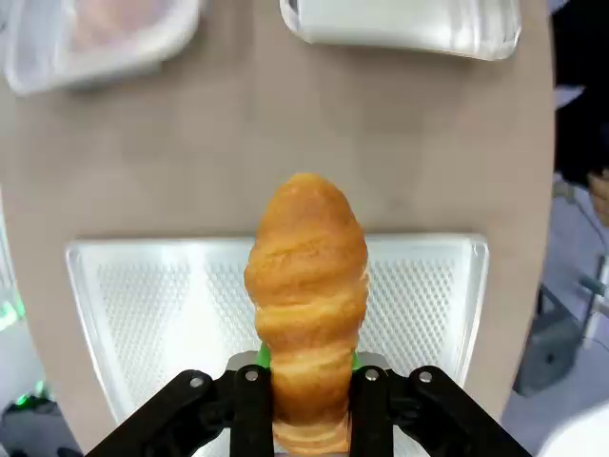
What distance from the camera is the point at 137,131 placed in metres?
0.27

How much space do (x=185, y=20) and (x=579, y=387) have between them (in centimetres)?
237.9

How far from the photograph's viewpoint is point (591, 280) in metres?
1.22

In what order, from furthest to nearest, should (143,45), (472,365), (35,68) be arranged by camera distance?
(472,365) → (35,68) → (143,45)

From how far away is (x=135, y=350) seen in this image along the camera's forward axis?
325 mm

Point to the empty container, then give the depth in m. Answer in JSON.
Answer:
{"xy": [410, 23], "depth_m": 0.204}

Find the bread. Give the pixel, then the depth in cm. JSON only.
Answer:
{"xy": [306, 276], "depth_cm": 10.0}

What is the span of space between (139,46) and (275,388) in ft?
0.76

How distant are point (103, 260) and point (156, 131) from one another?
0.448 feet

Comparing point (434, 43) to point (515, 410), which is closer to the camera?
point (434, 43)

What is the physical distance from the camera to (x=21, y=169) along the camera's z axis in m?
0.28

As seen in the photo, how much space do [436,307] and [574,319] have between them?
0.95 meters

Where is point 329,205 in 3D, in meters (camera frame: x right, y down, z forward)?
(0.007, -0.009, 0.106)

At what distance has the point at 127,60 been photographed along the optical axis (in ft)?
0.65

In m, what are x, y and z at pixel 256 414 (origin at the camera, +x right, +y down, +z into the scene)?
(-0.013, 0.047, 0.081)

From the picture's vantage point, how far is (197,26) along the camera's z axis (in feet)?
0.82

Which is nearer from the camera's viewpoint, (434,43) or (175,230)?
(434,43)

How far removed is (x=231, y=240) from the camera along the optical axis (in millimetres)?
292

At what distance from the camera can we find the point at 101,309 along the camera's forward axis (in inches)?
12.31
